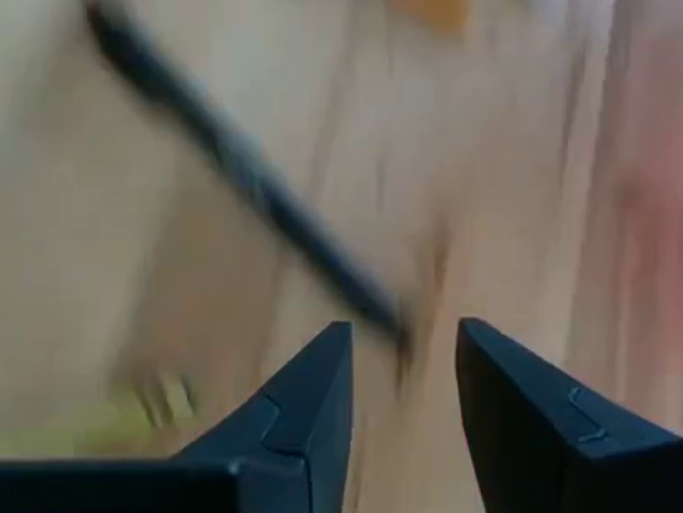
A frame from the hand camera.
**Locate the black pen with one point.**
244,164

